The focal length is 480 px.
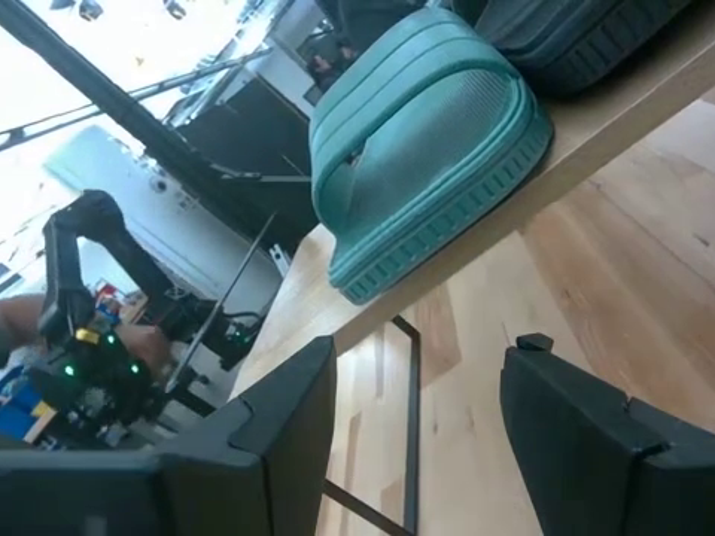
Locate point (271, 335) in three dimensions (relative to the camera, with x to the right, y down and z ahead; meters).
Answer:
(-0.057, 0.045, 0.325)

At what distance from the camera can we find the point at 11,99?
315.7 cm

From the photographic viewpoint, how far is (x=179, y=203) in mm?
3520

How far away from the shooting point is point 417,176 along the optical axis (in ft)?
0.657

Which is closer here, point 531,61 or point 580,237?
point 531,61

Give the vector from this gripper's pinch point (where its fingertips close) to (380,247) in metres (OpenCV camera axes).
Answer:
(-0.004, -0.027, 0.076)

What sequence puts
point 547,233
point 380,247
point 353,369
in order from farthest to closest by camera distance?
point 353,369 → point 547,233 → point 380,247

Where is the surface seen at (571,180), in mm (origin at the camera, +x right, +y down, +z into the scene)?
(87, -36, 195)

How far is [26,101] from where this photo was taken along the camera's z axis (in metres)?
3.220

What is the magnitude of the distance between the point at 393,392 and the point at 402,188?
274mm

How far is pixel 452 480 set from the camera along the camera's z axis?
1.022 ft

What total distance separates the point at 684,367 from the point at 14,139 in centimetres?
382.2

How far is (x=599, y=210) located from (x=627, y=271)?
0.269 feet

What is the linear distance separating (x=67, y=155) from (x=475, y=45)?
149.94 inches

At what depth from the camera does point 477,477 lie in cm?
29.7

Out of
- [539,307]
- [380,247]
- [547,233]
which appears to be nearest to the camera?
[380,247]

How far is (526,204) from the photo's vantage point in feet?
0.660

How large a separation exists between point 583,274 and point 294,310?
20.7 cm

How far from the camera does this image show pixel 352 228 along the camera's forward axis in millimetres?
210

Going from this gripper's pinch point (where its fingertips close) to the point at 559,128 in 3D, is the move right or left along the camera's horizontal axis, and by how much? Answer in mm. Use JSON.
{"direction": "right", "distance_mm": 75}

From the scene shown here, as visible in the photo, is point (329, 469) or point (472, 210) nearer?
point (472, 210)

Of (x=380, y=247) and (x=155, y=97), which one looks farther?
(x=155, y=97)

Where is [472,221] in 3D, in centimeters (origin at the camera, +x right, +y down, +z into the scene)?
(4.6, -1.9, 19.1)

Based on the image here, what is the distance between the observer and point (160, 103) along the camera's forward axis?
3451 mm

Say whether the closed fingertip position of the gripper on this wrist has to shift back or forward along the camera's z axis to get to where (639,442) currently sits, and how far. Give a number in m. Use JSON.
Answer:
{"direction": "back", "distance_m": 0.050}

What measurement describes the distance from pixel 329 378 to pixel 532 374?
0.120ft

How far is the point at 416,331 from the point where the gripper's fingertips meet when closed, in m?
0.369
